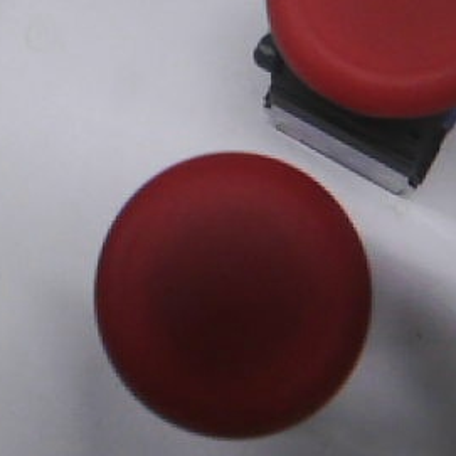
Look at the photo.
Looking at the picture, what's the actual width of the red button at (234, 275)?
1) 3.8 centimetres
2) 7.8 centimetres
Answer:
1
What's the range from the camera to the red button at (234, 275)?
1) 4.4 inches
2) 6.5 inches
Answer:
1
